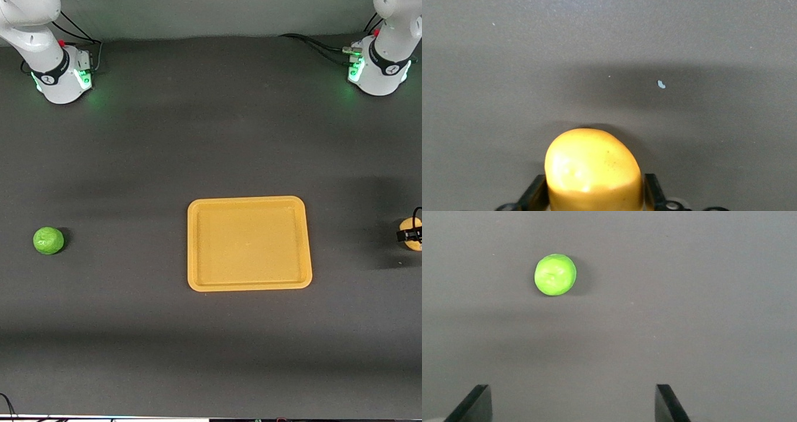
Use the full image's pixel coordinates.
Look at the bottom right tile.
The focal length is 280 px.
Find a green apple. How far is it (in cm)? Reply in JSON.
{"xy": [554, 275], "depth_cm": 49.1}
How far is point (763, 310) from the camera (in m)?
0.564
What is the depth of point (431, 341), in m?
0.601
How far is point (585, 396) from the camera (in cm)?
62.3
